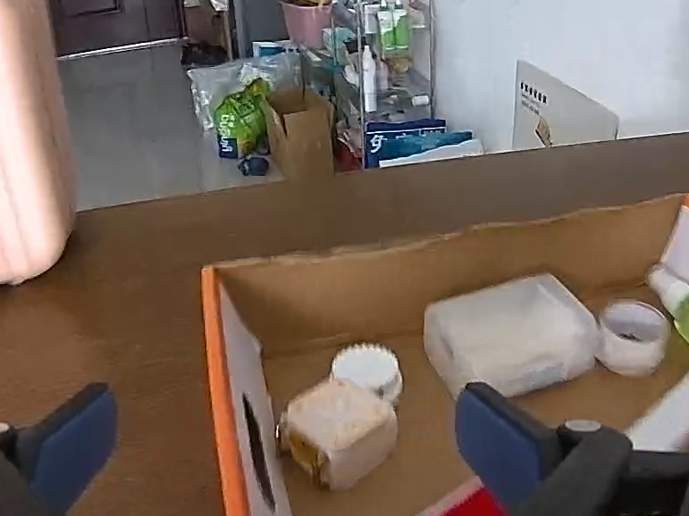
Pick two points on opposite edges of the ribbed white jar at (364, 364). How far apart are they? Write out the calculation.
Real span ≈ 4.0 cm
Opposite edges: (338, 353), (402, 382)
Apparent span = √((402 − 338)² + (382 − 353)²) = 70 px
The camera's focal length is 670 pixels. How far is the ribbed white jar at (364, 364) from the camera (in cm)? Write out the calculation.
Depth = focal length × real span ÷ apparent span = 670 × 4.0 ÷ 70 = 38.3 cm
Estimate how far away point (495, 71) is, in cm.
166.2
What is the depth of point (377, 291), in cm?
38.5
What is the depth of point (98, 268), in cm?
50.6
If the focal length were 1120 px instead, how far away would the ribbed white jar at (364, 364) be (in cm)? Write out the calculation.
Depth = focal length × real span ÷ apparent span = 1120 × 4.0 ÷ 70 = 64.0 cm
